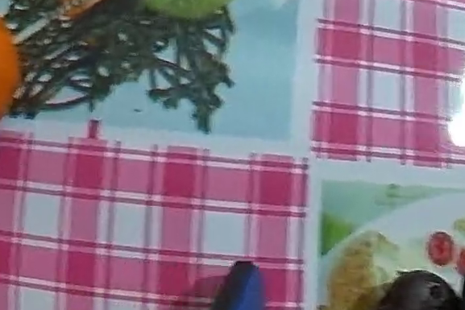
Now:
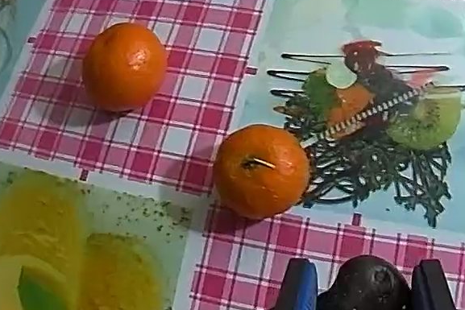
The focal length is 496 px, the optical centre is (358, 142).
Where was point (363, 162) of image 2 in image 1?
[106, 44]
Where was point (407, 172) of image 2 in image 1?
[167, 53]
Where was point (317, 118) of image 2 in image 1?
out of view
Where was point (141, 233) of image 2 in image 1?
out of view
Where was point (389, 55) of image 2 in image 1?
out of view
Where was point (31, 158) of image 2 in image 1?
out of view
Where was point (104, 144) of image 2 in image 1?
out of view
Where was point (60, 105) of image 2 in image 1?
out of view
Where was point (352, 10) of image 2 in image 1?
out of view
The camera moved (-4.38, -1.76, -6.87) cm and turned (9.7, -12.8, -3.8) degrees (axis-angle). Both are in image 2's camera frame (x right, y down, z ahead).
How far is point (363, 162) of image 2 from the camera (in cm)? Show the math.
Same point in image 1: (106, 44)
Lens distortion: too large to triangulate
Depth by eye ≈ 21.4 cm
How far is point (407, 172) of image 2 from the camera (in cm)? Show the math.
Same point in image 1: (167, 53)
Lens distortion: too large to triangulate
Depth by eye ≈ 21.4 cm
